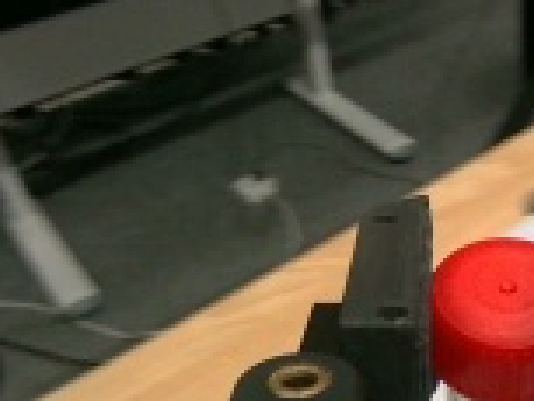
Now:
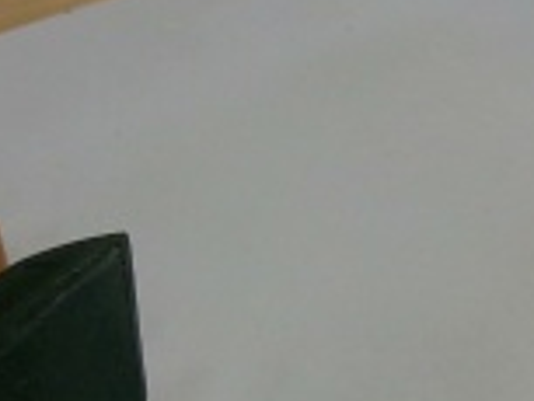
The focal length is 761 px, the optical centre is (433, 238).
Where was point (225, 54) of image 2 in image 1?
out of view
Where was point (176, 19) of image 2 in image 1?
hidden
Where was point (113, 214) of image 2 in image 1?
out of view
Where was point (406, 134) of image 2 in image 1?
out of view
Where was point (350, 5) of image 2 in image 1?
out of view
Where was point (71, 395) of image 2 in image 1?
on the gripper
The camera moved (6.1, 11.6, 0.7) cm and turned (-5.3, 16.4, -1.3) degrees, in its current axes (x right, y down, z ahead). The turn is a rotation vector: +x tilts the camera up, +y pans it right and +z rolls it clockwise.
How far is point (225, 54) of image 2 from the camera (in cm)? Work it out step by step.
Same point in image 1: out of view, so can't triangulate
Depth ≈ 40.6 cm
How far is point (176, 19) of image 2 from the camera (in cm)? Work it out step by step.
Same point in image 1: hidden, so can't triangulate
Depth ≈ 42.5 cm
